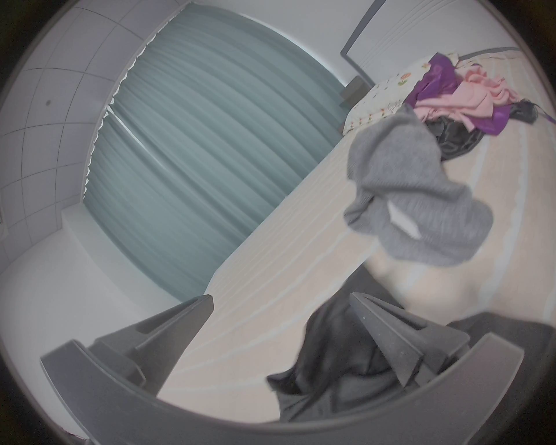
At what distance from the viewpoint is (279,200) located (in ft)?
4.471

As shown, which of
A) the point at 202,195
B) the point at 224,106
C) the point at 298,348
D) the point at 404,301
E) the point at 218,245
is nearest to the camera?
the point at 404,301

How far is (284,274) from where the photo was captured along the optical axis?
0.338 meters

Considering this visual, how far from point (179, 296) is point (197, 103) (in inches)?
96.68

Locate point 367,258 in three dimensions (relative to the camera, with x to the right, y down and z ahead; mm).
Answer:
(125, 51, 189)

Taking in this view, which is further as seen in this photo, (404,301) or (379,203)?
(379,203)

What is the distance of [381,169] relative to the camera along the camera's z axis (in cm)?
14.8

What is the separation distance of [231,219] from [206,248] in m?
0.473

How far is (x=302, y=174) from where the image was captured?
1277 millimetres

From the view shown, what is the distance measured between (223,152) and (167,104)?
2.678ft

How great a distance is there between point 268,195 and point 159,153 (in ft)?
3.910

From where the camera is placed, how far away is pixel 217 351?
297mm

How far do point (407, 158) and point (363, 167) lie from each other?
0.060 metres

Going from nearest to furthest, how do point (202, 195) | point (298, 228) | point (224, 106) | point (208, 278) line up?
point (298, 228), point (224, 106), point (202, 195), point (208, 278)

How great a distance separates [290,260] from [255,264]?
229 millimetres

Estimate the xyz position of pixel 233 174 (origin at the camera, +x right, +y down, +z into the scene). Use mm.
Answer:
(-395, -427, 1279)

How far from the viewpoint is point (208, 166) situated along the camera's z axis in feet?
4.088

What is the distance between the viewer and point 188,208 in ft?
4.548

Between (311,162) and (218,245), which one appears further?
(218,245)

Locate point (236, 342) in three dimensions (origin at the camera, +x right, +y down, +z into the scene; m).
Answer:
(-0.094, 0.270, 0.277)

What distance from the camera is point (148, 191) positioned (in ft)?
4.290

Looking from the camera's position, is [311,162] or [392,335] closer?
[392,335]

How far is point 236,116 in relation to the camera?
1.093 meters
